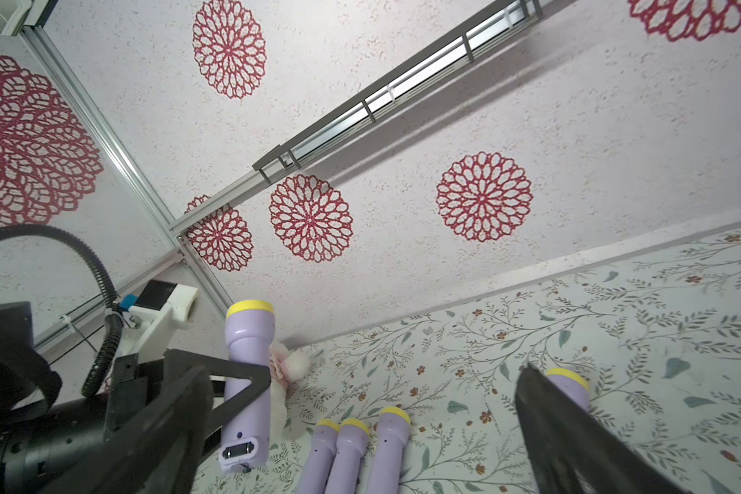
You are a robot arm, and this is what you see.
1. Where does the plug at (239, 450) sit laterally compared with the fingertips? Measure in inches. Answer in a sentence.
In the left-right direction, the plug at (239, 450) is displaced from the claw by 3.5 inches left.
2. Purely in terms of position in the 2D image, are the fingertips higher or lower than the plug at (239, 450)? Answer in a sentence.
The fingertips are higher in the 2D image.
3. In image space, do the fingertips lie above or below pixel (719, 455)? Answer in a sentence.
The fingertips appear above pixel (719, 455) in the picture.
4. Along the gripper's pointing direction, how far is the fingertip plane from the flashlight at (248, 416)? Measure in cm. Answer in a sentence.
In the pointing direction, the distance still to close between the jaws and the flashlight at (248, 416) is 7.9 centimeters.
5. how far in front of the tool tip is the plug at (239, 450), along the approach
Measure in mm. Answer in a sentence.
The remaining forward travel before the fingers are even with the plug at (239, 450) is 61 millimeters.
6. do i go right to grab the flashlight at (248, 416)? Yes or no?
no
